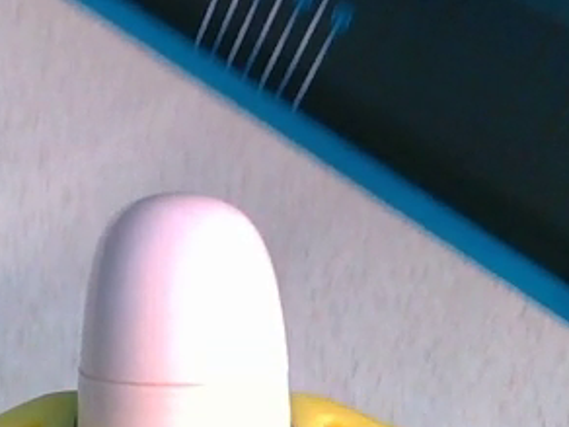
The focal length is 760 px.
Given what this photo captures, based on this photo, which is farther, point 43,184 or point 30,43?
point 30,43

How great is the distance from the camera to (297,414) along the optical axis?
3.30 inches

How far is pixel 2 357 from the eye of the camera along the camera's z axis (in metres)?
0.359

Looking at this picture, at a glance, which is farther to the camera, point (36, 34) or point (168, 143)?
point (36, 34)

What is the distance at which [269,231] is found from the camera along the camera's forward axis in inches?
20.66

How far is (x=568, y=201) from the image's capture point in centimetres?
62.4

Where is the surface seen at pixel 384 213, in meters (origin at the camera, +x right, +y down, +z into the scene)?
(0.076, -0.001, 0.605)

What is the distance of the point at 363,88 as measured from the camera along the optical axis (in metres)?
0.653

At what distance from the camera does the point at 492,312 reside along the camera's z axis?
56.3cm

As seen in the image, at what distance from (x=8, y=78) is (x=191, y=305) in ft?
1.678

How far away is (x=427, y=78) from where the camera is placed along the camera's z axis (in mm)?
628

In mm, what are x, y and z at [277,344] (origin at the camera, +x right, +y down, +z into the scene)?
(-1, 12, 73)

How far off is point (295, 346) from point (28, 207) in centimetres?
17.8

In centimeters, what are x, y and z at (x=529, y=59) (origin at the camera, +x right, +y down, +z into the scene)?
(18.1, -11.6, 59.1)

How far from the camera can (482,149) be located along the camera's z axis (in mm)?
634

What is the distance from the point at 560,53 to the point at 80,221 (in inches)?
14.54

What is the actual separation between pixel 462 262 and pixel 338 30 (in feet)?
0.699

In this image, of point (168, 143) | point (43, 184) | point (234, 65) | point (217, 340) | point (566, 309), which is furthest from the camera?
point (234, 65)

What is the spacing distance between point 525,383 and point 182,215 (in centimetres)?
48.7

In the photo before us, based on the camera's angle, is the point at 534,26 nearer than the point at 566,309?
Yes

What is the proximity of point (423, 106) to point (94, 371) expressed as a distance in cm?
59.5

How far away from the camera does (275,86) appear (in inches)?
26.99

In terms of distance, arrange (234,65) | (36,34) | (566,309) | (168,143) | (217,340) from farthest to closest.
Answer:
(234,65)
(566,309)
(36,34)
(168,143)
(217,340)
